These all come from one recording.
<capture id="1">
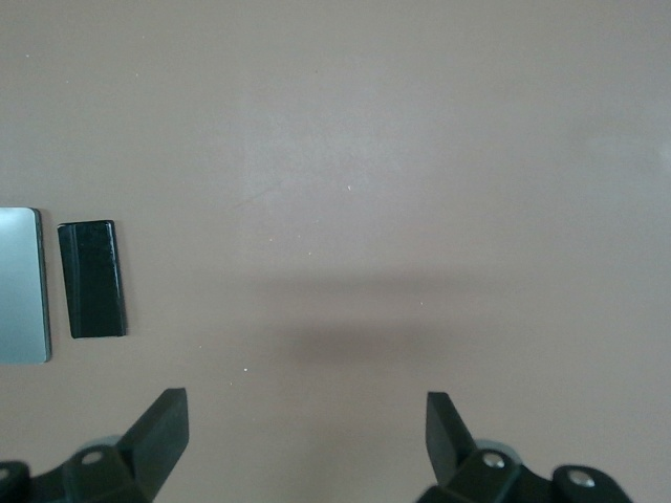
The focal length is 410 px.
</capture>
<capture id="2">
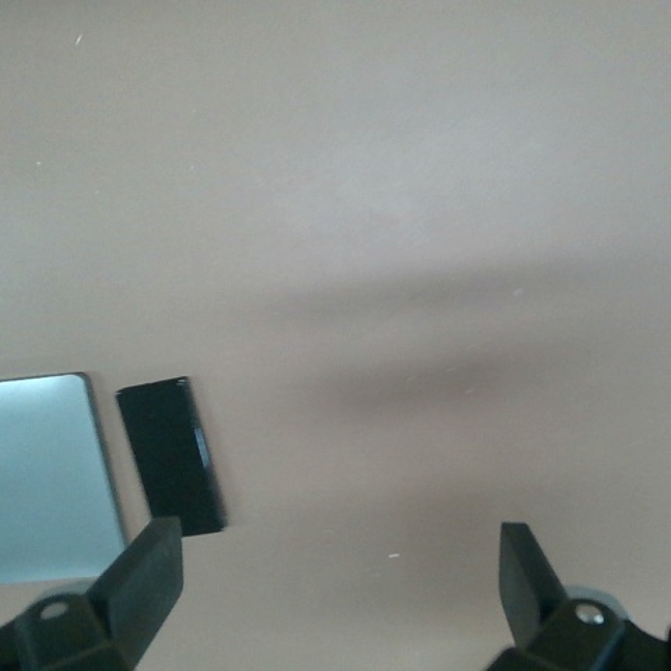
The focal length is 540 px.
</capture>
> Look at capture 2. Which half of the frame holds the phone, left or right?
left
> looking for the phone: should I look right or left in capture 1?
left
